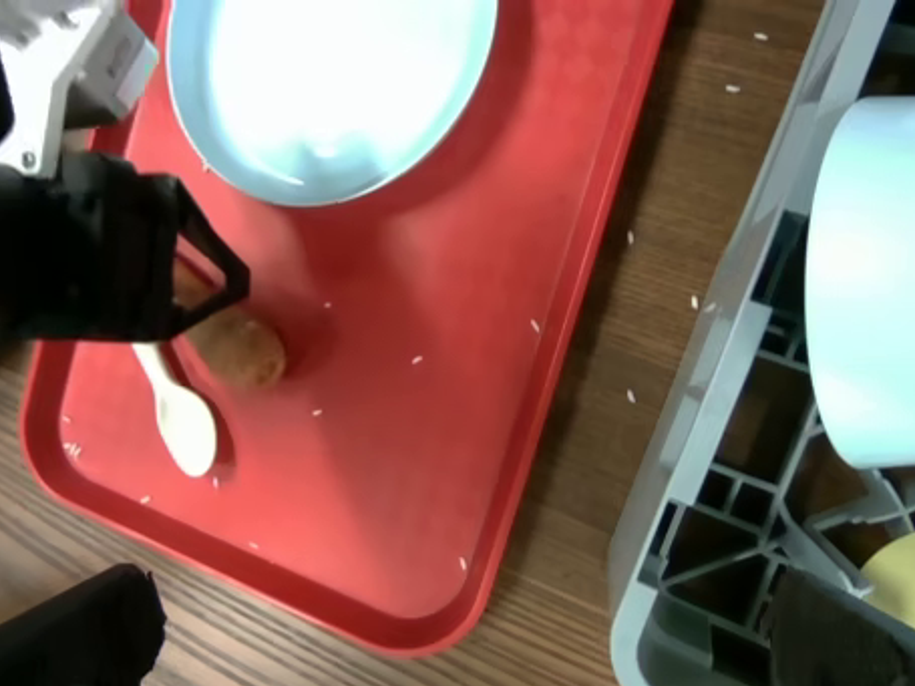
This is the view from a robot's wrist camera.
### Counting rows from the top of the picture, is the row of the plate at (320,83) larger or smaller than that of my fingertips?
The row number is smaller for the plate at (320,83).

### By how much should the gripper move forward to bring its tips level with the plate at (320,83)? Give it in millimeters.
Around 301mm to go.

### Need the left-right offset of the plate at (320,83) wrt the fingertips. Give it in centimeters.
About 7.6cm to the left, I think.

